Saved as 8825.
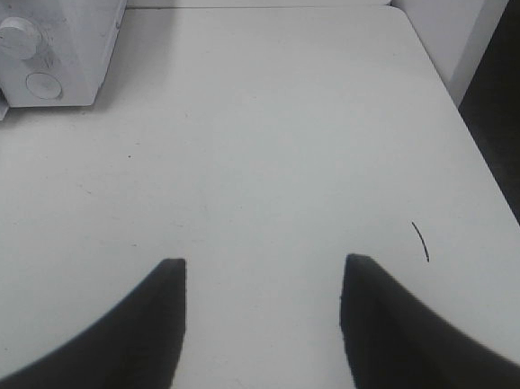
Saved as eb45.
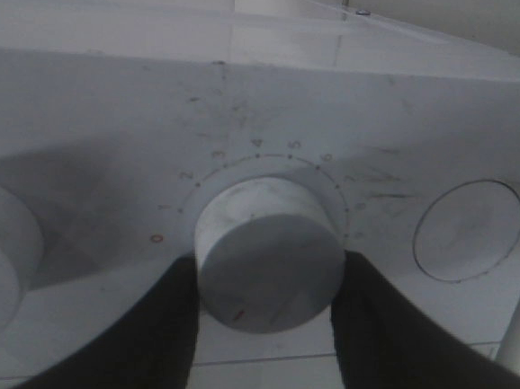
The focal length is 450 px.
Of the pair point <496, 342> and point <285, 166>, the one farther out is point <496, 342>.
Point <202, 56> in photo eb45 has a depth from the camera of 10.1cm.
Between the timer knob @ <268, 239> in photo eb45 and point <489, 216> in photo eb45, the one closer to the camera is the timer knob @ <268, 239> in photo eb45.
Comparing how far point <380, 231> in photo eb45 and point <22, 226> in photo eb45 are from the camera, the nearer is point <22, 226> in photo eb45.
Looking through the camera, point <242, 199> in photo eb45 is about 10.7cm away.
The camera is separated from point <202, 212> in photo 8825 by 43.5cm.
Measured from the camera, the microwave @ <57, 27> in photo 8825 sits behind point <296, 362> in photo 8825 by 6.9cm.
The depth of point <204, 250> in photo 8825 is 41.1cm.
